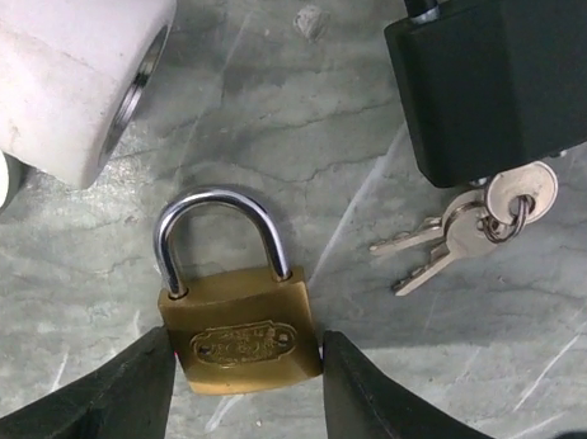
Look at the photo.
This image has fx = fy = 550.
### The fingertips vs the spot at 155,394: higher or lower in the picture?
Higher.

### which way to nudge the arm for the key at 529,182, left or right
Right.

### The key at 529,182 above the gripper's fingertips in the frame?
Yes.

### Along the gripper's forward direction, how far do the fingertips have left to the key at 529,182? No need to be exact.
7 mm.

